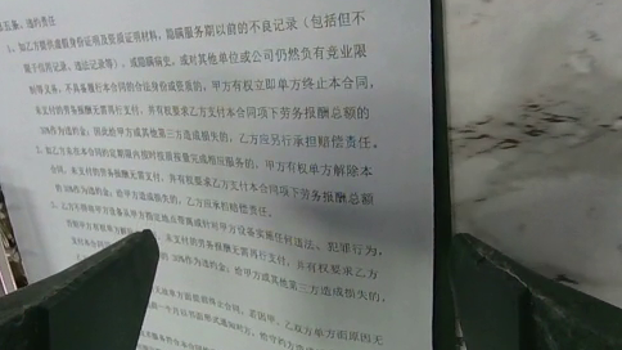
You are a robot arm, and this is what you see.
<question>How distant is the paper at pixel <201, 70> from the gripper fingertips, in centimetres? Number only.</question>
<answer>7.0</answer>
